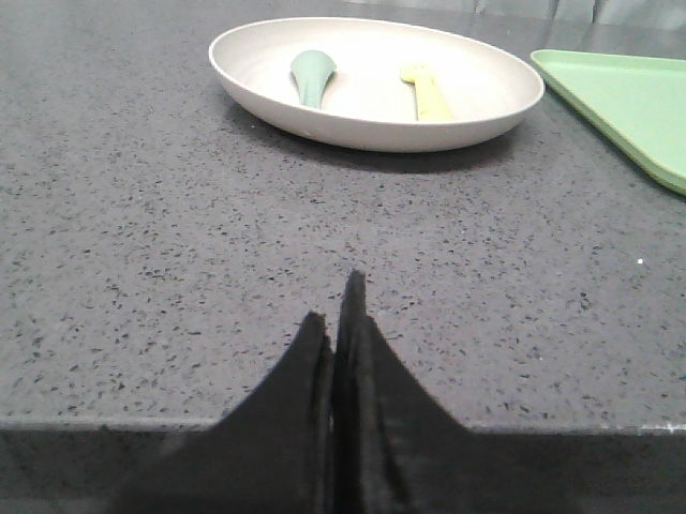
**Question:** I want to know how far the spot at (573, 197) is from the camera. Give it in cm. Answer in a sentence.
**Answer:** The depth of the spot at (573, 197) is 28.6 cm.

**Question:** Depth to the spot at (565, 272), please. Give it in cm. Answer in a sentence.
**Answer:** The image puts the spot at (565, 272) at a depth of 22.7 cm.

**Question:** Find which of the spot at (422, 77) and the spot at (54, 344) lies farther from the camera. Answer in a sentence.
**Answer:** In this photo, of the spot at (422, 77) and the spot at (54, 344), the more distant one is the spot at (422, 77).

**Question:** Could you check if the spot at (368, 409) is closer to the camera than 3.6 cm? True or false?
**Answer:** false

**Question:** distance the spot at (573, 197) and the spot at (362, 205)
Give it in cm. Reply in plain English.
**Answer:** Straight-line distance, the spot at (573, 197) to the spot at (362, 205): 11.8 cm.

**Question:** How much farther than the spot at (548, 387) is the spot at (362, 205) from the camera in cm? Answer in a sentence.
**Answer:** Subtracting the depth of the spot at (548, 387) from that of the spot at (362, 205) gives 8.7 cm.

